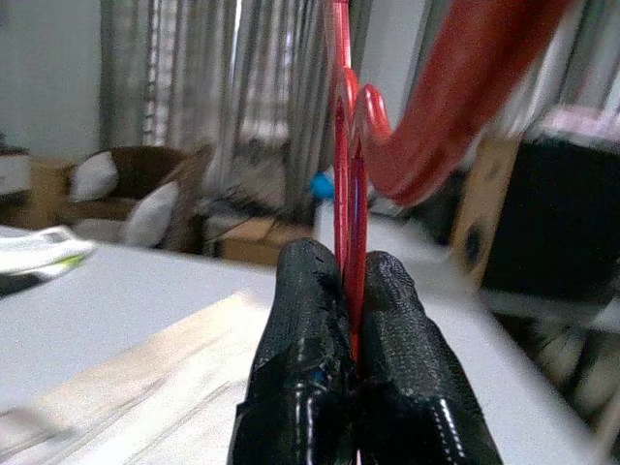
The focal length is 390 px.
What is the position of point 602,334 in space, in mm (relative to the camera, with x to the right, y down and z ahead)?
(656, 239, 864)

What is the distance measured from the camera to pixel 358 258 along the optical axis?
78 millimetres

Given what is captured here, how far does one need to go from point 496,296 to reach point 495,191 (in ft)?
0.744

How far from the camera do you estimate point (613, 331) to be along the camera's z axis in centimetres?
83.0

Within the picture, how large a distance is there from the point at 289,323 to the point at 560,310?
959 mm

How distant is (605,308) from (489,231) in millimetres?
341

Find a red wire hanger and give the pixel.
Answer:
[343,145]

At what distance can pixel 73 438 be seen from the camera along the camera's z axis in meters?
0.316

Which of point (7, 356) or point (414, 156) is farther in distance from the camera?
point (7, 356)

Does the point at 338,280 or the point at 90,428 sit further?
the point at 90,428

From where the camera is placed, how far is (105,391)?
377mm

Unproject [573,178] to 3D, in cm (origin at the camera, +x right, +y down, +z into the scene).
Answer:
(54.0, -10.0, 78.6)

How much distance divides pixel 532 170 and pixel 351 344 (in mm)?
856

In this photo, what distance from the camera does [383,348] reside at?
63 millimetres

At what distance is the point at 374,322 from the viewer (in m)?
0.069

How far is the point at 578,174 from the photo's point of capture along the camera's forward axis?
78.5 centimetres

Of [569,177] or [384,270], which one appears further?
[569,177]

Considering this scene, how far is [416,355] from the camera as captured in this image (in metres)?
0.061
